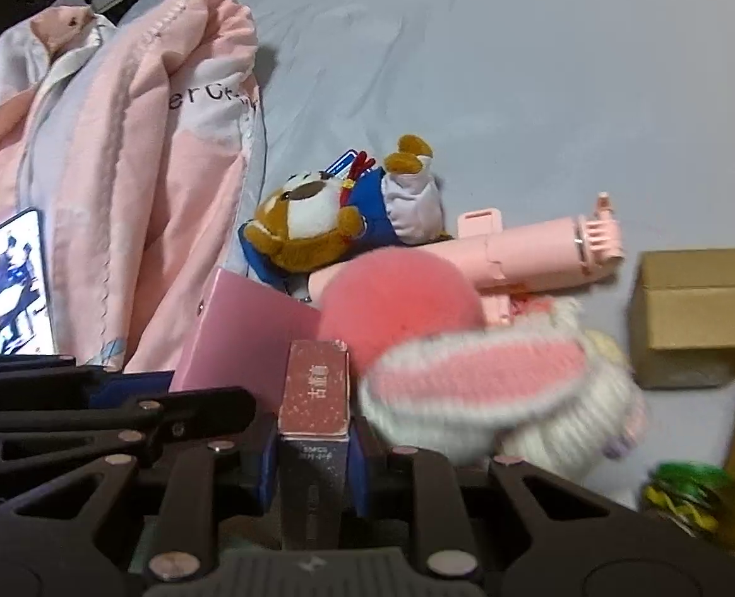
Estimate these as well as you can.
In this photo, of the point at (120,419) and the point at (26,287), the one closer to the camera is the point at (120,419).
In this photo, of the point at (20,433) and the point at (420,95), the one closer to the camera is the point at (20,433).
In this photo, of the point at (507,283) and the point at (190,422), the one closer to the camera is the point at (190,422).
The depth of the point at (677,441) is 18.4 cm.
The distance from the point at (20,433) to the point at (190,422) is 5.7 cm.
